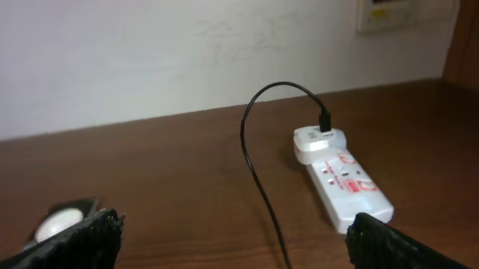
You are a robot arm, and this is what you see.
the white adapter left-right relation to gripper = right
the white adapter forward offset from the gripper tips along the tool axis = 159 millimeters
